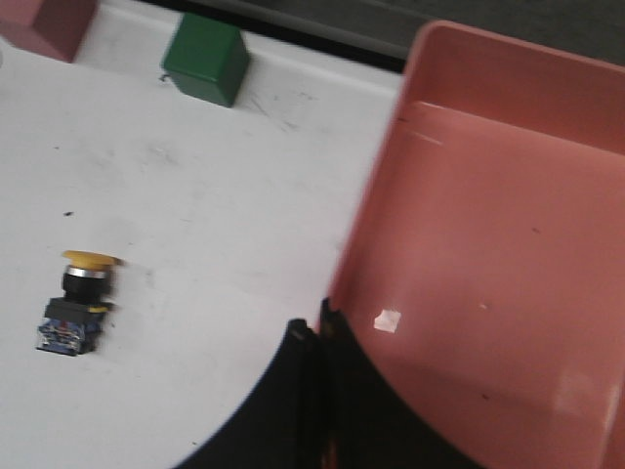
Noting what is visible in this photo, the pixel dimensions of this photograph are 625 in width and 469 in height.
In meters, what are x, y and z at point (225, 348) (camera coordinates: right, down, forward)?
(-0.066, 0.099, 0.380)

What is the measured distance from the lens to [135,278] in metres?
0.393

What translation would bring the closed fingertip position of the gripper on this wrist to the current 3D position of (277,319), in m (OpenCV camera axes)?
(-0.028, 0.044, 0.264)

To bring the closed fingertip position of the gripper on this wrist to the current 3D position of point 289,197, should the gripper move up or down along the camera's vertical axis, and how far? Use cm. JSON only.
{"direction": "up", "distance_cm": 5.3}

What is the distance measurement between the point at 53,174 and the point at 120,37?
0.131m

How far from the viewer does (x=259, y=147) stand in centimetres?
40.0

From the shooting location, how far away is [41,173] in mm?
408

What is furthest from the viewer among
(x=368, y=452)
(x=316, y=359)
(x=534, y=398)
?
(x=534, y=398)

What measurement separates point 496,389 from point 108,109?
38.4 cm

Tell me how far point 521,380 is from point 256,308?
0.208 m

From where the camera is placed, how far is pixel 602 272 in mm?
370

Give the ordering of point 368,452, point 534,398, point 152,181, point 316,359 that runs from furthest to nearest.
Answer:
point 152,181 > point 534,398 > point 316,359 > point 368,452

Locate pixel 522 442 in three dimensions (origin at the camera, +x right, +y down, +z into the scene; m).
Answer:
(0.157, 0.161, 0.357)

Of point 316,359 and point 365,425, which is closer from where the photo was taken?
point 365,425

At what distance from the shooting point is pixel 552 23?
0.321 m

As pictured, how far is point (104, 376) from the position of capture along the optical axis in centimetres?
38.4

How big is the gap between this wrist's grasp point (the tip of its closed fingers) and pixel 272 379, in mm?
33

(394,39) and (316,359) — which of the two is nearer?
(316,359)

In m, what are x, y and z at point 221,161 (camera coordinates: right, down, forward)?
(-0.073, -0.051, 0.400)

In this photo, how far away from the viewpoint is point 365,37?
0.389 meters

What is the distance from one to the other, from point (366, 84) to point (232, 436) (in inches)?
14.40

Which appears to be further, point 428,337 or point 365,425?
point 428,337

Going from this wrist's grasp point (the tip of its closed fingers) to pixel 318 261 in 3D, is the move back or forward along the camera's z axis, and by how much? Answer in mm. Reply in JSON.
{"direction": "forward", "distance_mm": 268}

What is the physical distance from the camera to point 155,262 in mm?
394

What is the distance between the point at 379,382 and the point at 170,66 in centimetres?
33.8

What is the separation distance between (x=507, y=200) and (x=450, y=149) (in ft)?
0.196

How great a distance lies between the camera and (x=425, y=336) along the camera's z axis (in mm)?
370
